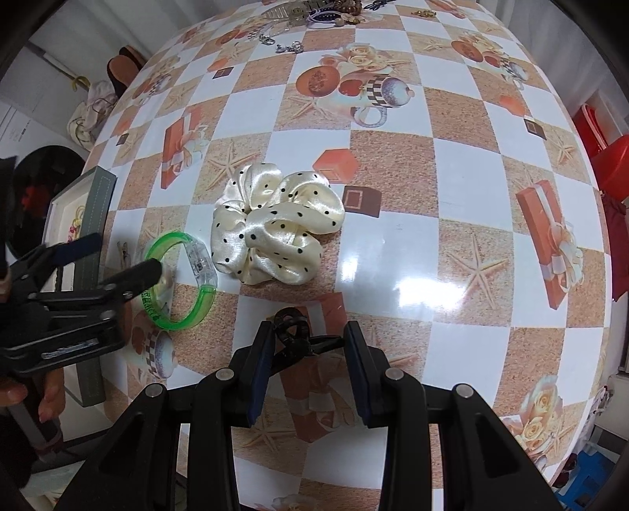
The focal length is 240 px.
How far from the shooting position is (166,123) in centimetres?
22.0

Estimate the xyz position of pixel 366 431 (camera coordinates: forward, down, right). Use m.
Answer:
(0.131, 0.108, 0.038)

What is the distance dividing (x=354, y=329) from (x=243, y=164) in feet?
0.502

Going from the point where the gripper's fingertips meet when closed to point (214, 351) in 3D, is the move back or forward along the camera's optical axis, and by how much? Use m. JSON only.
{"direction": "forward", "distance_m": 0.033}

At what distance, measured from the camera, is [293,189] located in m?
0.129

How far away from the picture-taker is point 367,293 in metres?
0.146

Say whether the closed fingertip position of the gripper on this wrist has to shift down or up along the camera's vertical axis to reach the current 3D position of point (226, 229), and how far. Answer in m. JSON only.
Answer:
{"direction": "up", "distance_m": 0.058}

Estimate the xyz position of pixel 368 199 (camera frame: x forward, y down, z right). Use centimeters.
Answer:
(15.4, -4.6, 4.0)

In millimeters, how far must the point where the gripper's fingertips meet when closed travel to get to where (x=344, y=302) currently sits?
32

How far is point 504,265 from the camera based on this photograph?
0.126m

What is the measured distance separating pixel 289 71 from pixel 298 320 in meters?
0.241

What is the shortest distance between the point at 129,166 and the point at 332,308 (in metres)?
0.295

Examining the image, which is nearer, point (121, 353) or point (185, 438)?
point (185, 438)

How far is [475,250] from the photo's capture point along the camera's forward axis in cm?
13.3

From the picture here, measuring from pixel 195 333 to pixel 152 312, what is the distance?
0.049 meters

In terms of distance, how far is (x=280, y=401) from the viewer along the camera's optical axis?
0.147 meters

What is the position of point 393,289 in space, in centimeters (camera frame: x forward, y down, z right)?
(14.2, 1.3, 5.3)

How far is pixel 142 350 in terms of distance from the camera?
17.9cm

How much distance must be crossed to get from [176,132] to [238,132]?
0.307 feet

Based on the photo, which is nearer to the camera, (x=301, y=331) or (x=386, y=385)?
(x=386, y=385)

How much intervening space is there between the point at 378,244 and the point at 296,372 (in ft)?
0.321

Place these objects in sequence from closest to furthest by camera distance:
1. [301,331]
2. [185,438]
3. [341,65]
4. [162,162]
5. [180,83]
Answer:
[301,331]
[185,438]
[341,65]
[162,162]
[180,83]

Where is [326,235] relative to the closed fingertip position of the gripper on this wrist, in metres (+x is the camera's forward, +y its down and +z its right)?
(0.026, -0.058, 0.010)

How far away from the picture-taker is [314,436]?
0.138 metres

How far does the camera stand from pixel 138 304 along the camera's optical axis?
0.613 ft

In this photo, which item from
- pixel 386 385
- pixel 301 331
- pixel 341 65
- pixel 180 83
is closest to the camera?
pixel 386 385

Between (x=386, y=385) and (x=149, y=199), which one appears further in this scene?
(x=149, y=199)
